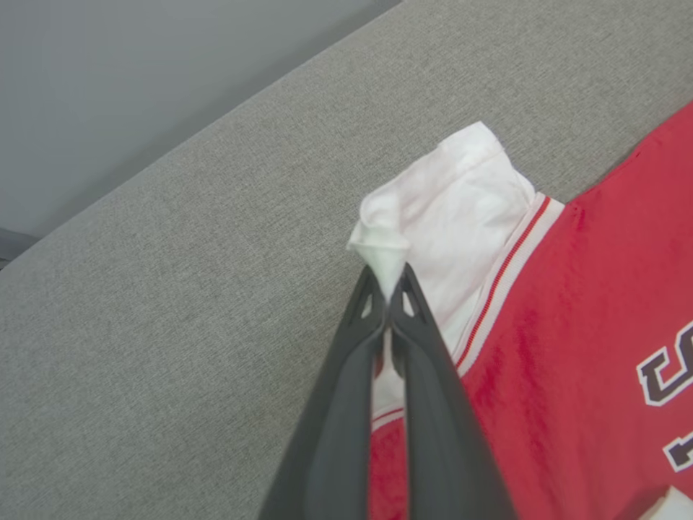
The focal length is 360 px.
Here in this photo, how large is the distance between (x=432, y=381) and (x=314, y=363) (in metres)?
0.13

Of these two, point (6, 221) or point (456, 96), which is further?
point (6, 221)

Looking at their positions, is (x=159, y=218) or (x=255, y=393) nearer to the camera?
(x=255, y=393)

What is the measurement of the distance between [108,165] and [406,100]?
0.43m

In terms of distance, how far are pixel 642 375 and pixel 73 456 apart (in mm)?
305

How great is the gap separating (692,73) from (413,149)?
0.19 m

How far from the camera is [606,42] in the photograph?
0.21m

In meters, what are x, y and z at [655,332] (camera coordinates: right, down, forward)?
(0.158, 0.038, 0.166)

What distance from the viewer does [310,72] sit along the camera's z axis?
0.26 metres

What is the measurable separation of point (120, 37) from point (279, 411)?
1.262ft

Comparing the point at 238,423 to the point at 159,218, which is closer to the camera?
the point at 238,423

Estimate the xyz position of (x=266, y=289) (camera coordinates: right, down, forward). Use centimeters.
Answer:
(-4.5, 1.6, 20.4)

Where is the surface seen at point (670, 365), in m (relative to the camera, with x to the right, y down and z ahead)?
(0.164, 0.054, 0.163)

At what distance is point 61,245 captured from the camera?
0.821 feet

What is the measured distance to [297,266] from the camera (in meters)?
0.20

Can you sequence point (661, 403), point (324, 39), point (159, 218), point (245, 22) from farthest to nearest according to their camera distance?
point (324, 39), point (245, 22), point (159, 218), point (661, 403)

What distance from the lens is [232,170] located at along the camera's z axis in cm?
23.5

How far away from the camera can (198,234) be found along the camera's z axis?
22.3cm

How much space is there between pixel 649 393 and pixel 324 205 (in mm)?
198

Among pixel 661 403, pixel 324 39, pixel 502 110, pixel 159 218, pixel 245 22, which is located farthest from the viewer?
pixel 324 39

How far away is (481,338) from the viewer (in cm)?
17.5

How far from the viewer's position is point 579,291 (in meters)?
0.18

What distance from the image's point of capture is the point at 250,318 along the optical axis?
0.661 feet
